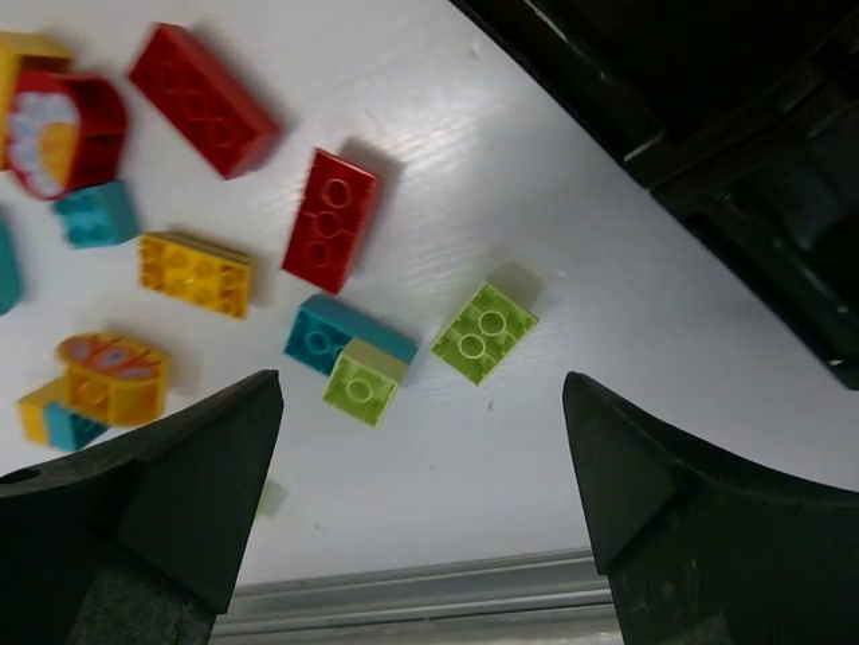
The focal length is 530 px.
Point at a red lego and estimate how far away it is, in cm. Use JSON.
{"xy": [177, 73], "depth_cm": 23.4}
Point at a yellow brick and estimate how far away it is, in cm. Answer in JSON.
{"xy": [185, 268], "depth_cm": 27.9}
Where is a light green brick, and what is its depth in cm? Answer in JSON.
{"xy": [365, 382], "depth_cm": 25.5}
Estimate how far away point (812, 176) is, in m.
0.21
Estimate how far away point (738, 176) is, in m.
0.17
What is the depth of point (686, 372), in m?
0.26
